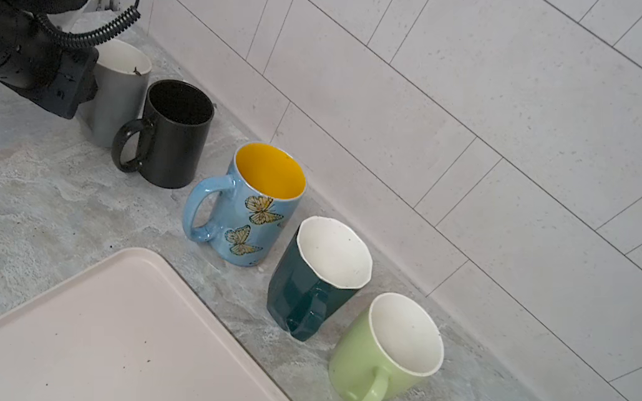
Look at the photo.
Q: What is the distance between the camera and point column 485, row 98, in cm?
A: 54.0 centimeters
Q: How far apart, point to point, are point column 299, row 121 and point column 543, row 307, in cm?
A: 41.1 centimeters
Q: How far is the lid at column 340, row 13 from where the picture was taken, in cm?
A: I'd need a view that shows the lid, and this one doesn't.
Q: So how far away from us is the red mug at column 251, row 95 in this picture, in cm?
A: There isn't a red mug in this view.
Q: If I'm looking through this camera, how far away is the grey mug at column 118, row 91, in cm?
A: 45.3 centimeters
